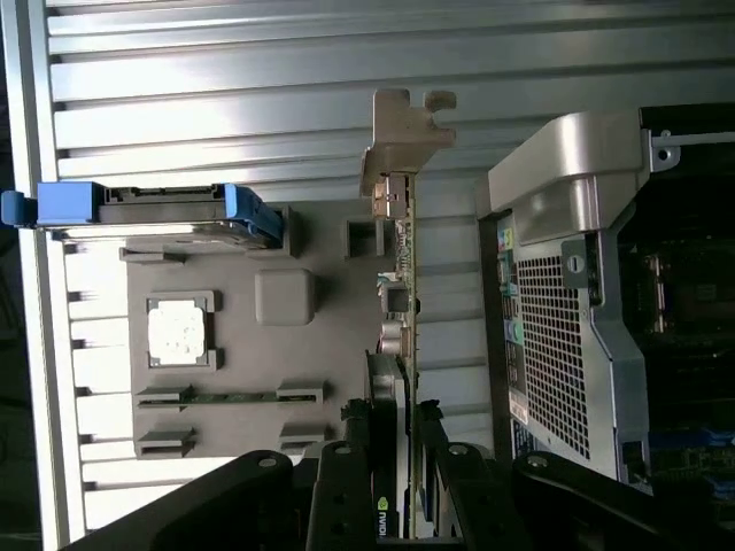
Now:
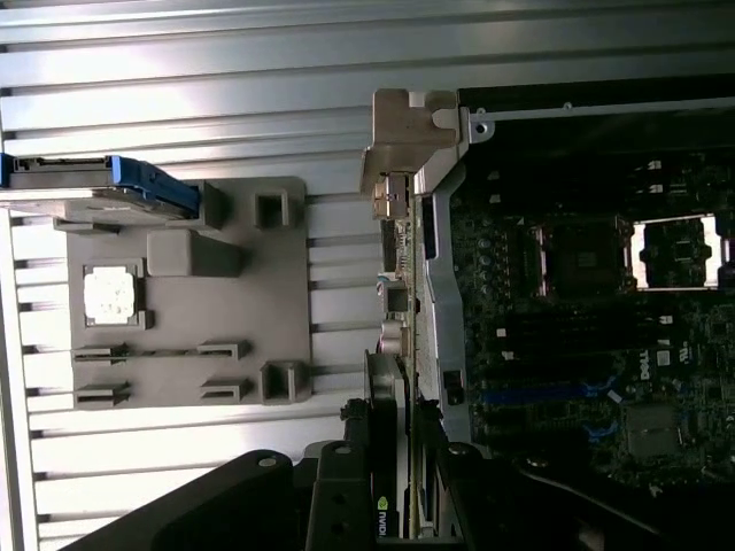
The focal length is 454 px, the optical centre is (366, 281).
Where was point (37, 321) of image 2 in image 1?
[91, 360]
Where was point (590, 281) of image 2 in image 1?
[711, 316]
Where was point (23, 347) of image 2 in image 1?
[76, 388]
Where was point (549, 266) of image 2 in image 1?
[667, 300]
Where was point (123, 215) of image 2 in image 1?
[205, 246]
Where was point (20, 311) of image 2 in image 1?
[73, 349]
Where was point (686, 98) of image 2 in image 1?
out of view
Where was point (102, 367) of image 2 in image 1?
[168, 414]
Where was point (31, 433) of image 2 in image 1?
[84, 485]
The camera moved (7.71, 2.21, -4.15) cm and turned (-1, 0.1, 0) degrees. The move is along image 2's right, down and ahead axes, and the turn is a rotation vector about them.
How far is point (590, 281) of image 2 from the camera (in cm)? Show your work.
Same point in image 1: (711, 316)
Lens distortion: small
With the camera's turn undone = (711, 316) rotated by (1, -0.1, 0) degrees = (709, 308)
Parallax in x = 709 − 590 = 119 px
Pixels from centre = 709 − 366 = 343 px
Depth = (focal length × move right − pixels from centre × move ahead) ÷ parallax = (454 × 7.71 − 343 × (-4.15)) ÷ 119 = (3500.34 − (-1423.45)) ÷ 119 = 4923.79 ÷ 119 = 41.4 cm
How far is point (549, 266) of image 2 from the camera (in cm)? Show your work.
Same point in image 1: (667, 300)
Lens distortion: small
With the camera's turn undone = (667, 300) rotated by (1, -0.1, 0) degrees = (666, 292)
Parallax in x = 666 − 549 = 117 px
Pixels from centre = 666 − 366 = 300 px
Depth = (focal length × move right − pixels from centre × move ahead) ÷ parallax = (454 × 7.71 − 300 × (-4.15)) ÷ 117 = (3500.34 − (-1245)) ÷ 117 = 4745.34 ÷ 117 = 40.6 cm
